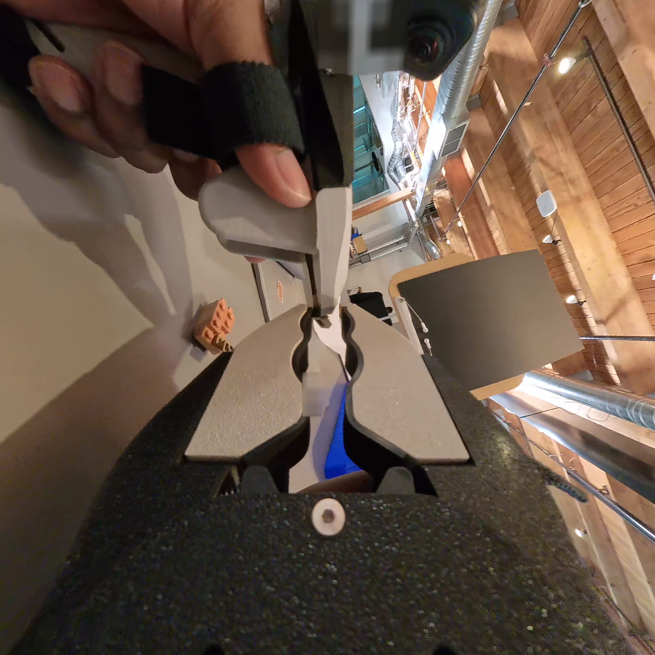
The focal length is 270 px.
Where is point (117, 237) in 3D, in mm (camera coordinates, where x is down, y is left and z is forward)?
(-43, 101, 132)

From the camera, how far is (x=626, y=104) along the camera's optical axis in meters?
2.346

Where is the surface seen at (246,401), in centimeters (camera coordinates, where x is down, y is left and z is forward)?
(2.1, 2.3, 7.6)

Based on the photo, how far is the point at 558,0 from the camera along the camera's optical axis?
8.491ft

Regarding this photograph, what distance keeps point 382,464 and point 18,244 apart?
0.135 meters

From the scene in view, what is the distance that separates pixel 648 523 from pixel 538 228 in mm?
4044

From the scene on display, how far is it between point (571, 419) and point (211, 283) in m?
4.886

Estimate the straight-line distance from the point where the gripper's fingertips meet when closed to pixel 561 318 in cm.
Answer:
80.9

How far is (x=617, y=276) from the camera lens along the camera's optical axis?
114.24 inches

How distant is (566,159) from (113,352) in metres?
4.382

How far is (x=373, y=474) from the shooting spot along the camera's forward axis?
2.92 inches

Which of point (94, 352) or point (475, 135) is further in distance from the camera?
point (475, 135)

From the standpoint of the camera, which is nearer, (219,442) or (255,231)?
(219,442)

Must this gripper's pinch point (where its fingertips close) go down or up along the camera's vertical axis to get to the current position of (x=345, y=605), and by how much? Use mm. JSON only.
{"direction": "down", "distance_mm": 50}

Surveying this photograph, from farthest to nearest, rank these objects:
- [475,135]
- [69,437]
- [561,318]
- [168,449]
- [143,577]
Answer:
1. [475,135]
2. [561,318]
3. [69,437]
4. [168,449]
5. [143,577]

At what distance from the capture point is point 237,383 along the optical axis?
0.082 meters

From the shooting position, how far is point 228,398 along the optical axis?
7.7 centimetres

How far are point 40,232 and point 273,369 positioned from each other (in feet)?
0.330

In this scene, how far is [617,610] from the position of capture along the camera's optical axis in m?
4.635

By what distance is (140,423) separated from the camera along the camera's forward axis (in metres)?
0.112

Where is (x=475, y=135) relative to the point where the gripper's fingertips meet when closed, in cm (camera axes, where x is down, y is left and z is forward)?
(-293.8, -226.8, 407.0)

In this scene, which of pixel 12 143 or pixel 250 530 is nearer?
pixel 250 530

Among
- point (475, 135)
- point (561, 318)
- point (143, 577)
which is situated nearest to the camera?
point (143, 577)

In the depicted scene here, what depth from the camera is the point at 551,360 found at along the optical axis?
0.653 m

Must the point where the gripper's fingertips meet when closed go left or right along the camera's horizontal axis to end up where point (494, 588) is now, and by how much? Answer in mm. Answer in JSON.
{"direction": "right", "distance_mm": 26}

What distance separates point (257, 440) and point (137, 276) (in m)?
0.116

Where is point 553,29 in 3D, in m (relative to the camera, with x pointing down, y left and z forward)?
(-2.963, -2.253, 2.736)
